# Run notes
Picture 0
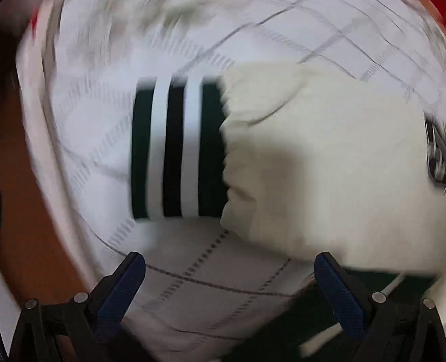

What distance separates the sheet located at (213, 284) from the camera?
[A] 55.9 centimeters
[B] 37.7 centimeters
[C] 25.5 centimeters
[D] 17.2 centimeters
[D] 17.2 centimeters
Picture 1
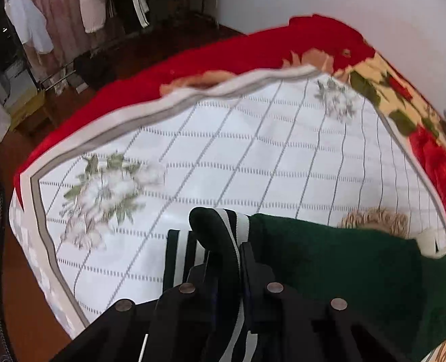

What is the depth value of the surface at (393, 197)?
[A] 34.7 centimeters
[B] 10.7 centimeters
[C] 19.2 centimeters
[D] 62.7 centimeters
[A] 34.7 centimeters
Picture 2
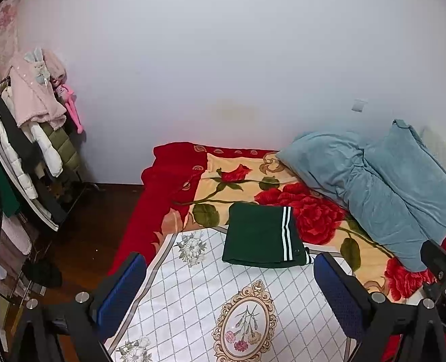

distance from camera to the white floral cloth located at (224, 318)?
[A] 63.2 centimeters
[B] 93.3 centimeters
[A] 63.2 centimeters
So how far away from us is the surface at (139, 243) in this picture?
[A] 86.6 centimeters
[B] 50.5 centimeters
[A] 86.6 centimeters
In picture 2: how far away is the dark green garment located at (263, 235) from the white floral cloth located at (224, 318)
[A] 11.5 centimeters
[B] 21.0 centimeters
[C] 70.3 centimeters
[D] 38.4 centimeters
[D] 38.4 centimeters
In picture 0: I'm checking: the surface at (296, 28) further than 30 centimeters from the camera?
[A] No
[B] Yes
[A] No
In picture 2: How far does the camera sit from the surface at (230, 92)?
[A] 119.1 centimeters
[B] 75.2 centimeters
[A] 119.1 centimeters
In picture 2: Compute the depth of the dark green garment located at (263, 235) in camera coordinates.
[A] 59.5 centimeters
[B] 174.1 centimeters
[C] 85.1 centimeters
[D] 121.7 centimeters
[C] 85.1 centimeters
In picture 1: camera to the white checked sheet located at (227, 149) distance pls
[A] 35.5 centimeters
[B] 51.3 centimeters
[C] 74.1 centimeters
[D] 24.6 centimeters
[A] 35.5 centimeters
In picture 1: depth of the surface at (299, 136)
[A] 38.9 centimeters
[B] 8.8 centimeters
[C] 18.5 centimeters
[A] 38.9 centimeters
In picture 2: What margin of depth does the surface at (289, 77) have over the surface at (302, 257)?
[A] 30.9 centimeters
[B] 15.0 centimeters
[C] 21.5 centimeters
[A] 30.9 centimeters
